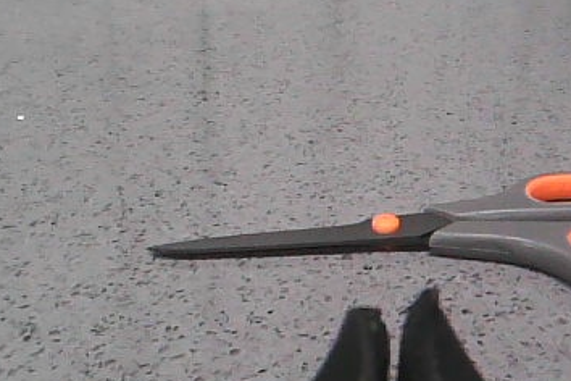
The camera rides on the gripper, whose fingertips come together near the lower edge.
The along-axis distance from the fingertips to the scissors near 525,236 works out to 6 inches.
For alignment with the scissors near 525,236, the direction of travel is right.
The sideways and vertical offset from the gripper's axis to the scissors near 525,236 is 2 inches right and 2 inches down.
